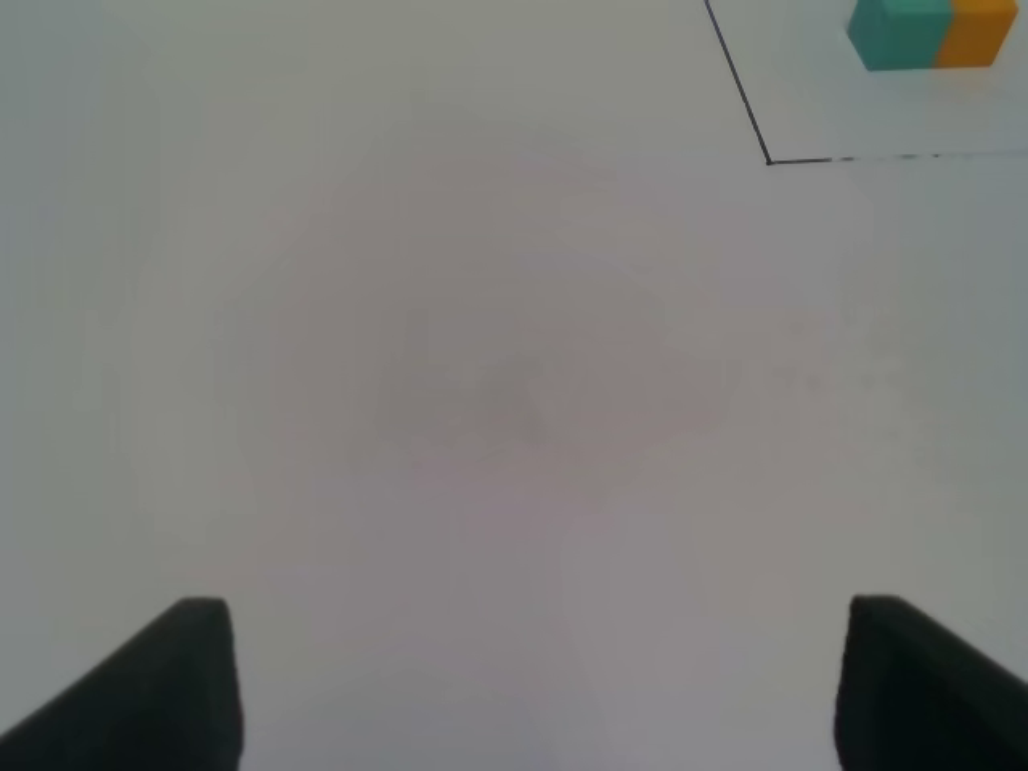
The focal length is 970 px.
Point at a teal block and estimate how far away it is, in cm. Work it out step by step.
Position in the image: (893, 32)
Edge pixels: (848, 35), (945, 35)
Size in the image = 945 - 848 = 97 px
Actual size ~ 5.3 cm
Distance from the camera = focal length * actual size / size in the image = 970 * 5.3 / 97 = 53.0 cm
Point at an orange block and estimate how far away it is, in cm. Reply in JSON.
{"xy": [980, 28], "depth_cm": 54.0}
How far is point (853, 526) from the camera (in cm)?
38.1
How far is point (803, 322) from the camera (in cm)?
44.3
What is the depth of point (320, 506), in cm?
37.7
